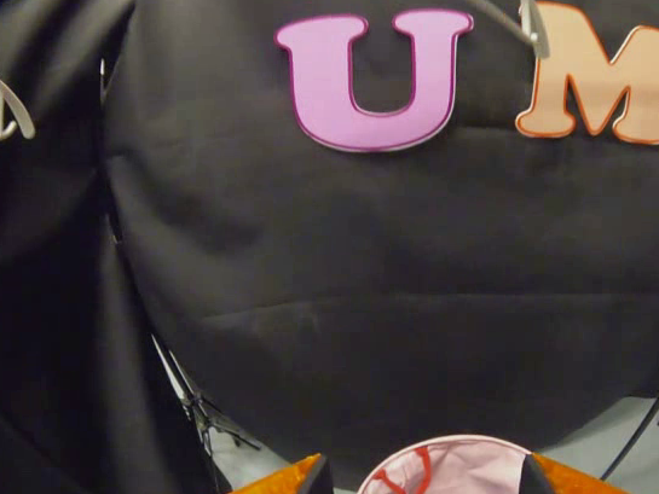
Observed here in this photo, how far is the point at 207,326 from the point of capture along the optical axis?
28.54 inches

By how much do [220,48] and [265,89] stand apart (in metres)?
0.125

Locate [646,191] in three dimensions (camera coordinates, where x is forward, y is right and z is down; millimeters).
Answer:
(542, 573, -152)

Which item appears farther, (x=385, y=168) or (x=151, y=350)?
(x=151, y=350)

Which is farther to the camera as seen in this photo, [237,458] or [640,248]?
[237,458]

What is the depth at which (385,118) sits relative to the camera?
0.587 metres

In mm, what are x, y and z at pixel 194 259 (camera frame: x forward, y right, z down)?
(684, -251, 16)

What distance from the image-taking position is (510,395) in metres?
0.763

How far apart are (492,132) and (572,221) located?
240 mm

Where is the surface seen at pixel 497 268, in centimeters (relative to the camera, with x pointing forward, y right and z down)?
(64.7, 30.0, 3.9)

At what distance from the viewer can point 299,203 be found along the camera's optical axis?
0.645m

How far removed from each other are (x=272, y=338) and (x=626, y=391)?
911mm

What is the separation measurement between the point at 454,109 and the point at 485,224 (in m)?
0.230

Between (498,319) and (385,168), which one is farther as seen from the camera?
(498,319)

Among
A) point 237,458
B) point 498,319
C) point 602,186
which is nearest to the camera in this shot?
point 602,186

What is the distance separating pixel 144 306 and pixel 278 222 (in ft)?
1.145

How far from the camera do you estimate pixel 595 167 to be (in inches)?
21.77

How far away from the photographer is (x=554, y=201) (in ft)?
1.939

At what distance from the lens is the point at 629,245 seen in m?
0.579

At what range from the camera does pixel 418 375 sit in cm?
74.5

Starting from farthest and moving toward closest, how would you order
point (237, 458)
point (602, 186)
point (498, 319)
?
1. point (237, 458)
2. point (498, 319)
3. point (602, 186)

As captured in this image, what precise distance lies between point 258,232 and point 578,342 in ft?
2.270

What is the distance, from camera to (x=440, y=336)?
0.709 metres
